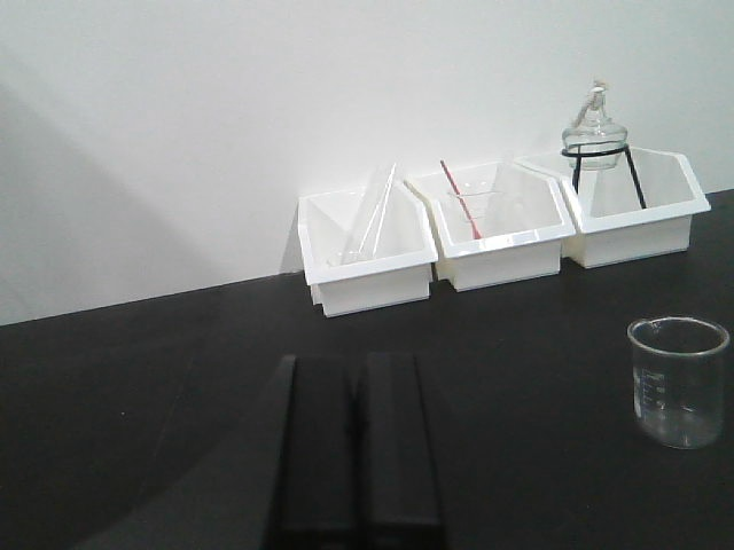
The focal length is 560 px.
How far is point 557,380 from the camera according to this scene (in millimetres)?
472

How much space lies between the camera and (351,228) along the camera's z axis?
84.6 centimetres

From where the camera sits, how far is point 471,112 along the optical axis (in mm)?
840

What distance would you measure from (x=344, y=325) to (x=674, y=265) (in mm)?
383

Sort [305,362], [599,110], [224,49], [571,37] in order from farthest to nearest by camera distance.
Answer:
[571,37] → [224,49] → [599,110] → [305,362]

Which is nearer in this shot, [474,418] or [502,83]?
[474,418]

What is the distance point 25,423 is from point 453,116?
656 mm

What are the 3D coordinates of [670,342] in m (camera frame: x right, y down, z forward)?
(0.219, 0.064, 0.398)

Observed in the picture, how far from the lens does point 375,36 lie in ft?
2.610

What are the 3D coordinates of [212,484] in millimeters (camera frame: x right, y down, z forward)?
(-19, 31, 76)

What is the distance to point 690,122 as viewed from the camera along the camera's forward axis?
89.7cm

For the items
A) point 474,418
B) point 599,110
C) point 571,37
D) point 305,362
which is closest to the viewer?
point 305,362

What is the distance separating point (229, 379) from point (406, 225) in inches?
11.60

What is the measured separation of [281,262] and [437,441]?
79.0 cm

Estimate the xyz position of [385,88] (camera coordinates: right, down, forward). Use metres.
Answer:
(0.043, -0.232, 0.816)

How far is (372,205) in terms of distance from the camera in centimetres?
83.5

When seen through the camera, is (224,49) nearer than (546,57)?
Yes

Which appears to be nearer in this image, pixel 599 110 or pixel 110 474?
pixel 110 474

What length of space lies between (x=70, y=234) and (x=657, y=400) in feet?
2.524

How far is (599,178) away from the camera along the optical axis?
0.830m

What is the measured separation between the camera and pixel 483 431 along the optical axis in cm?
42.4

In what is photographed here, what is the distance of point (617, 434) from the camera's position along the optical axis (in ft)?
1.299

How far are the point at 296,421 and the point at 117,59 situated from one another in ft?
2.609
